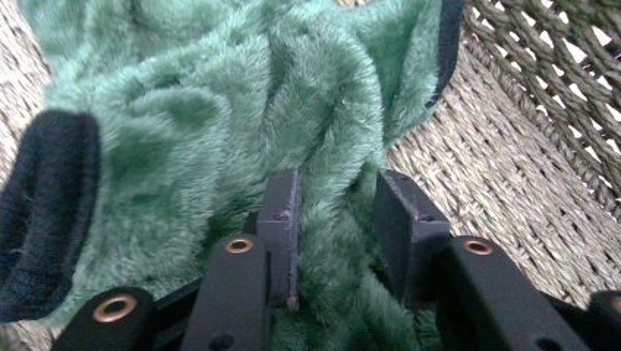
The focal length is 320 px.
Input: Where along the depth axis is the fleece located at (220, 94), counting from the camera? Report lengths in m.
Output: 0.125
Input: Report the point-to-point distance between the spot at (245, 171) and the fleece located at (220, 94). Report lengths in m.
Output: 0.032
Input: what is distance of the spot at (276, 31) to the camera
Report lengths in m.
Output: 0.144
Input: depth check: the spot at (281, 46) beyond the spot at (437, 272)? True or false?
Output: True.
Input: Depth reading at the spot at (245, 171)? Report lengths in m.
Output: 0.124
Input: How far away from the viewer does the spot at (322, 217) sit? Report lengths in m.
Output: 0.115
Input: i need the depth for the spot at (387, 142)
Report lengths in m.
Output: 0.151
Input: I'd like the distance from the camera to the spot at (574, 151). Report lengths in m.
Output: 0.148
